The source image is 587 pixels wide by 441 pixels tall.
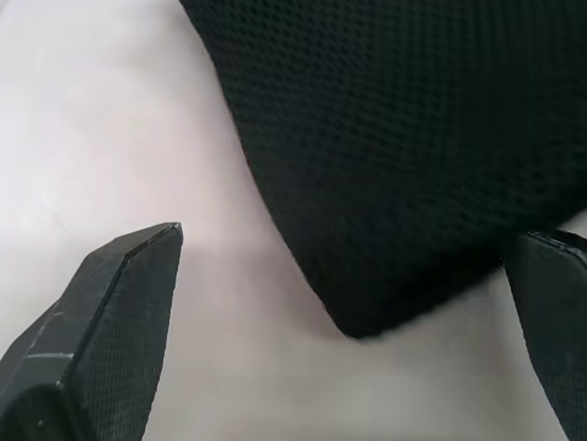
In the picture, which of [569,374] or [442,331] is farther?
[442,331]

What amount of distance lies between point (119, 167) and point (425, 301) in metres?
0.088

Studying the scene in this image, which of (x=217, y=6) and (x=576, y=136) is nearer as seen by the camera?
(x=576, y=136)

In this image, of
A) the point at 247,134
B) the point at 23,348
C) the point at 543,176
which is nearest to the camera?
the point at 23,348

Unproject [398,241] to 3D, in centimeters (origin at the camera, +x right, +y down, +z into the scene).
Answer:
(2.0, 0.4, 9.2)

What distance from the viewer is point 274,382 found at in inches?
3.93

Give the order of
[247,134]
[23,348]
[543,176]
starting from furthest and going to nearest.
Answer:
[247,134], [543,176], [23,348]

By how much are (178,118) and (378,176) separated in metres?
0.065

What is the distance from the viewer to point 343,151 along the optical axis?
10.6cm

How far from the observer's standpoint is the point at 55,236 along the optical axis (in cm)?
12.9

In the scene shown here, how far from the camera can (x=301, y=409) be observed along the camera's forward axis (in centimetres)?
9.7

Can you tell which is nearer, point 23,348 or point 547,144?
point 23,348

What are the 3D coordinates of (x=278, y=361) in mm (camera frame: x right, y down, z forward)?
(-3, 29, 101)

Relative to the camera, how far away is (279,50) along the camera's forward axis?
4.84 inches

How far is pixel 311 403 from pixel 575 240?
0.187 ft

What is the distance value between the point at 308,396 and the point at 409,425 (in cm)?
2.0

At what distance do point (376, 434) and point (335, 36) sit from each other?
9.2 cm

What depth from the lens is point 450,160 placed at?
9.8 cm

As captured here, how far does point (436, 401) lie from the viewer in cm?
9.1

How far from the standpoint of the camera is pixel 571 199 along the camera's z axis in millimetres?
90

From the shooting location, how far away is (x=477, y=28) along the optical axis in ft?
0.368

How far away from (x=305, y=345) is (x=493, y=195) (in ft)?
0.157

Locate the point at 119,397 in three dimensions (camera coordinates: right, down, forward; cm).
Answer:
(-2.4, 2.5, 6.9)
